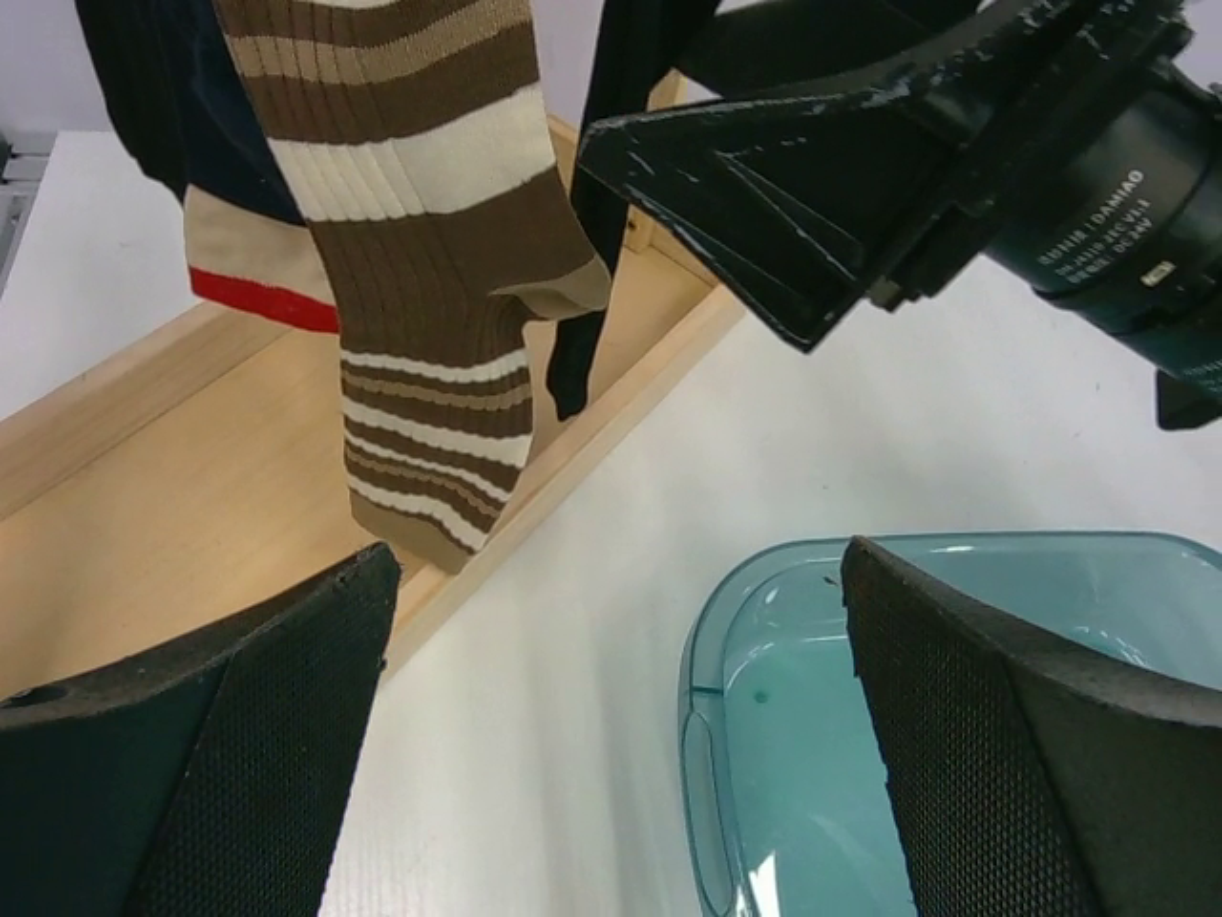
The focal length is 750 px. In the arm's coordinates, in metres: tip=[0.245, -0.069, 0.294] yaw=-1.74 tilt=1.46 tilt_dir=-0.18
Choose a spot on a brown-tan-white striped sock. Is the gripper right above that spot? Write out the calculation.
Brown-tan-white striped sock: at (401, 113)
Spot straight below the gripper: (529, 798)
Offset right in the image ≈ -0.054 m
Offset up in the image ≈ 0.096 m
Image right, in the arm's axes = (cos(yaw), sin(yaw)) = (cos(-1.74), sin(-1.74)) = (-0.168, -0.986)
Image up, in the arm's axes = (-sin(yaw), cos(yaw)) = (0.986, -0.168)
Move = offset right × image right + offset up × image up = -0.054 × (-0.168, -0.986) + 0.096 × (0.986, -0.168) = (0.104, 0.037) m
Goal = tip + move = (0.245, -0.069) + (0.104, 0.037) = (0.349, -0.032) m
Distance to move = √(0.104² + 0.037²) = 0.110 m
Lined up (within 0.02 m)? 0.110 ≥ 0.02, so no
